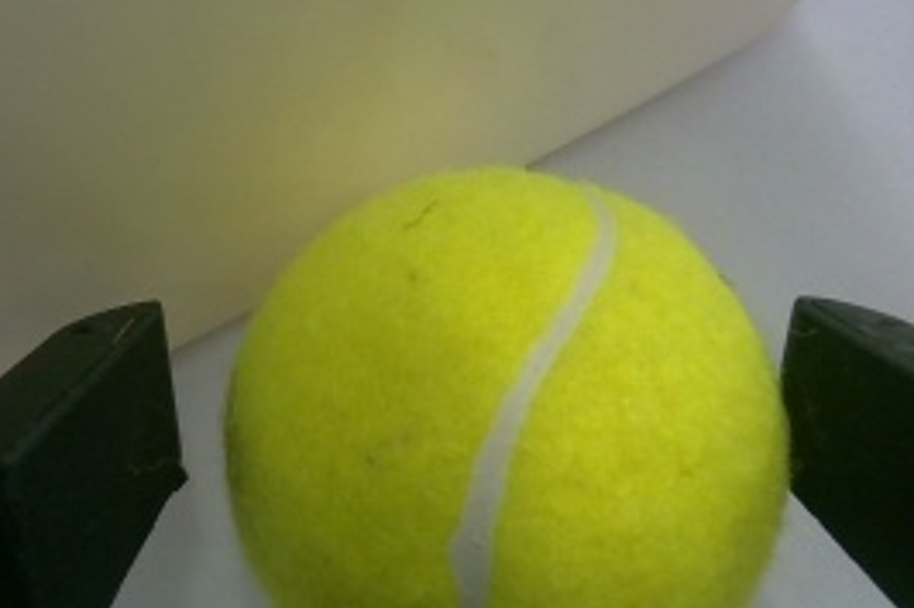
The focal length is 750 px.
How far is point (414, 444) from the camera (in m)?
0.070
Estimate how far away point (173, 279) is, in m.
0.102
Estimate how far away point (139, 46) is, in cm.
7.0
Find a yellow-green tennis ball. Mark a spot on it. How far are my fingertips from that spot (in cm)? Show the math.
Where the fingertips would meet: at (480, 400), depth ≈ 11.2 cm
Yellow-green tennis ball: at (506, 424), depth ≈ 6.9 cm
Forward = object depth − fingertip depth = 6.9 − 11.2 = -4.3 cm
Right of the fingertips ≈ -0.1 cm
Down from the fingertips ≈ 0.0 cm
Distance = √(forward² + right² + down²) = √((-4.3)² + (-0.1)² + 0.0²) = 4.3 cm
